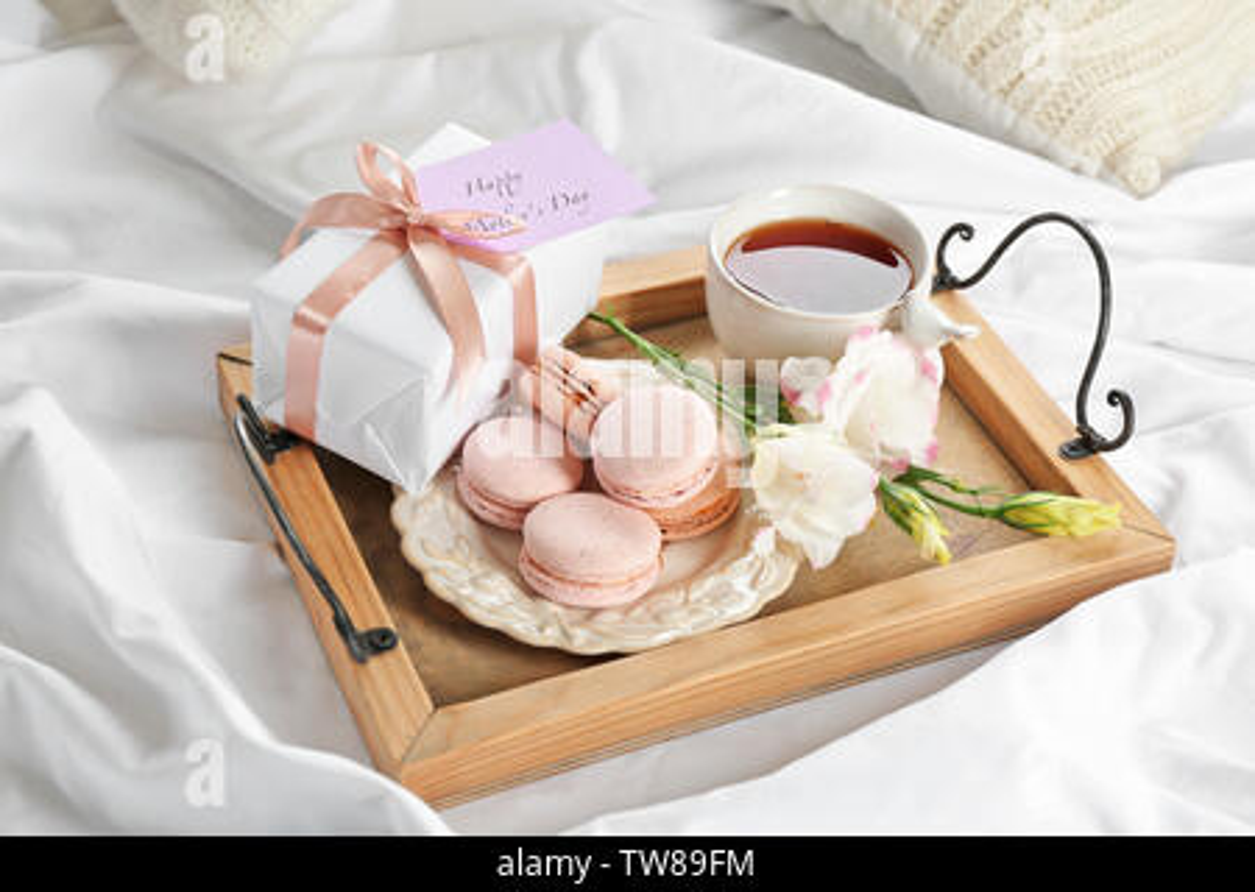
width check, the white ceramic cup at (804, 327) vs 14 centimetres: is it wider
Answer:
no
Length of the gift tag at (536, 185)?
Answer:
9.0 centimetres
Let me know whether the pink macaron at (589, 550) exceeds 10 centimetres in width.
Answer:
no
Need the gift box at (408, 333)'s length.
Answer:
16.5 centimetres
